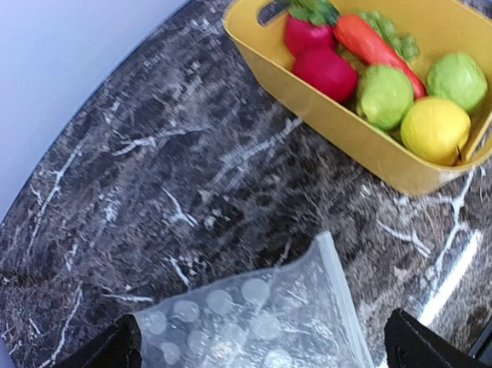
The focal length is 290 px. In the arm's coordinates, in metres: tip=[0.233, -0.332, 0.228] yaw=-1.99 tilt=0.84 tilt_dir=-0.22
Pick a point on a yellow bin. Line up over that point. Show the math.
Yellow bin: pixel (445, 26)
Going straight down, the gripper lands at: (306, 305)
Error right in the picture ~ 0.205 m
Error up in the picture ~ 0.284 m
Picture right, in the arm's axes = (cos(yaw), sin(yaw)) = (cos(-1.99), sin(-1.99)) = (-0.407, -0.913)
Picture up, in the arm's axes = (-sin(yaw), cos(yaw)) = (0.913, -0.407)
Move = error right * picture right + error up * picture up = 0.205 * (-0.407, -0.913) + 0.284 * (0.913, -0.407) = (0.176, -0.303) m
New position = tip + move = (0.233, -0.332) + (0.176, -0.303) = (0.409, -0.635) m
Distance to move = sqrt(0.176**2 + (-0.303)**2) = 0.350 m
Lined up already (within 0.02 m)? 0.350 >= 0.02, so no
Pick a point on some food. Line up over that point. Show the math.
Food: pixel (436, 125)
Going straight down, the gripper lands at: (306, 305)
Error right in the picture ~ 0.142 m
Error up in the picture ~ 0.150 m
Picture right, in the arm's axes = (cos(yaw), sin(yaw)) = (cos(-1.99), sin(-1.99)) = (-0.407, -0.913)
Picture up, in the arm's axes = (-sin(yaw), cos(yaw)) = (0.913, -0.407)
Move = error right * picture right + error up * picture up = 0.142 * (-0.407, -0.913) + 0.150 * (0.913, -0.407) = (0.079, -0.191) m
New position = tip + move = (0.233, -0.332) + (0.079, -0.191) = (0.312, -0.523) m
Distance to move = sqrt(0.079**2 + (-0.191)**2) = 0.207 m
Lined up already (within 0.02 m)? 0.207 >= 0.02, so no
